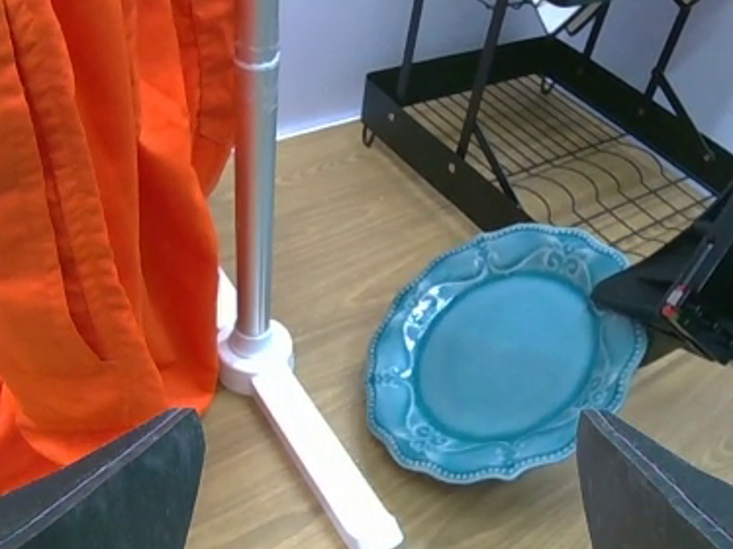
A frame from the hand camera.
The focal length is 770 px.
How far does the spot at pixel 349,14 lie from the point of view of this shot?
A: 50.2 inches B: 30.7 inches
B
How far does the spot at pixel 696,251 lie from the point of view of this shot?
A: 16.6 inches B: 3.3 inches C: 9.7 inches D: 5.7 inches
A
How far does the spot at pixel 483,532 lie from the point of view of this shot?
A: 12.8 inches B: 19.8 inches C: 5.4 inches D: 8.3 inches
B
